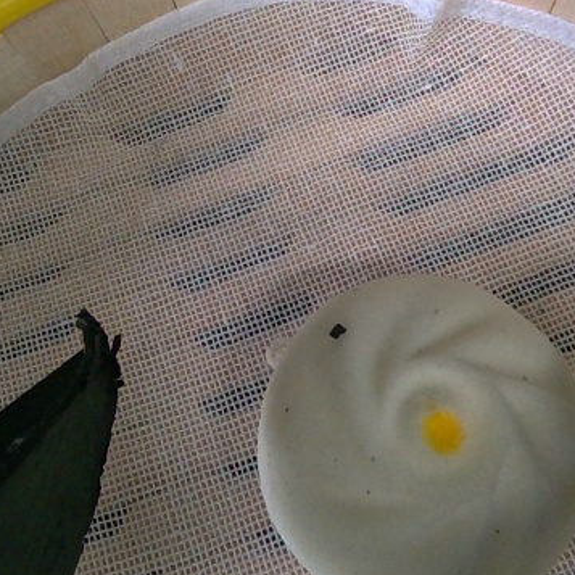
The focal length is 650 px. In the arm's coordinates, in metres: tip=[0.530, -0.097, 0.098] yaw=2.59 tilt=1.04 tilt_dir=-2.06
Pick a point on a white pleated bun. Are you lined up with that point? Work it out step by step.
White pleated bun: pixel (426, 461)
Spot straight below the gripper: (374, 364)
Gap right in the picture ≈ 0.007 m
Gap up in the picture ≈ -0.016 m
Picture right, in the arm's axes = (cos(yaw), sin(yaw)) = (cos(2.59), sin(2.59)) = (-0.852, 0.524)
Picture up, in the arm's axes = (-sin(yaw), cos(yaw)) = (-0.524, -0.852)
Move = gap right × picture right + gap up × picture up = 0.007 × (-0.852, 0.524) + (-0.016) × (-0.524, -0.852) = (0.002, 0.017) m
New position = tip + move = (0.530, -0.097) + (0.002, 0.017) = (0.532, -0.080) m
Distance to move = √(0.002² + 0.017²) = 0.017 m
Lined up (within 0.02 m)? 0.017 < 0.02, so yes
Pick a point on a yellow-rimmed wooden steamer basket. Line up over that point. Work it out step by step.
Yellow-rimmed wooden steamer basket: pixel (15, 12)
Spot straight below the gripper: (374, 364)
Gap right in the picture ≈ -0.066 m
Gap up in the picture ≈ 0.064 m
Picture right, in the arm's axes = (cos(yaw), sin(yaw)) = (cos(2.59), sin(2.59)) = (-0.852, 0.524)
Picture up, in the arm's axes = (-sin(yaw), cos(yaw)) = (-0.524, -0.852)
Move = gap right × picture right + gap up × picture up = -0.066 × (-0.852, 0.524) + 0.064 × (-0.524, -0.852) = (0.023, -0.089) m
New position = tip + move = (0.530, -0.097) + (0.023, -0.089) = (0.553, -0.186) m
Distance to move = √(0.023² + (-0.089)²) = 0.092 m
Lined up before the move (within 0.02 m)? 0.092 ≥ 0.02, so no
